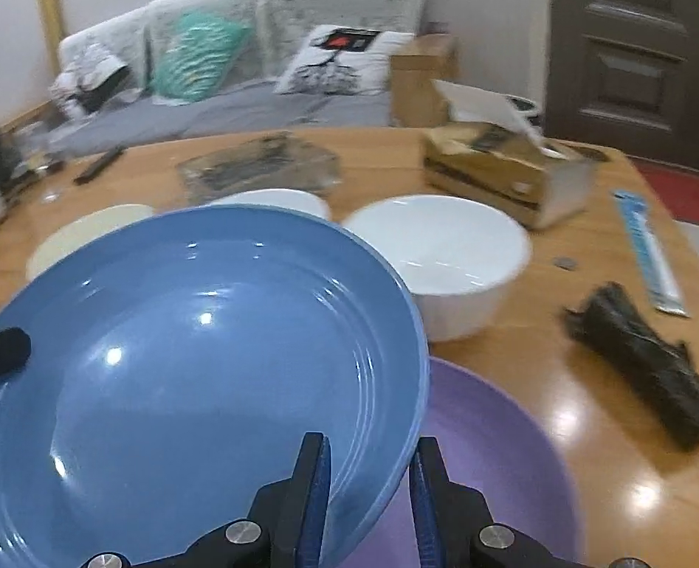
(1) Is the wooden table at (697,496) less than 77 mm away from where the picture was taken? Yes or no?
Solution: no
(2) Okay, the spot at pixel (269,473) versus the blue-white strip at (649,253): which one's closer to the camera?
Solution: The spot at pixel (269,473) is nearer the lens.
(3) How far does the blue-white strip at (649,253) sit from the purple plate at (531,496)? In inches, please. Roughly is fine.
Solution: My estimate is 12 in.
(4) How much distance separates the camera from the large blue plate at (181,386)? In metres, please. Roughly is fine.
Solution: Roughly 0.18 m from the viewpoint.
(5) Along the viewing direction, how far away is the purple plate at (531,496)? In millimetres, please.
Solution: That's 182 mm.
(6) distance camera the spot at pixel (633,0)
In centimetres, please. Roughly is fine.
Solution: 141 cm from the camera.
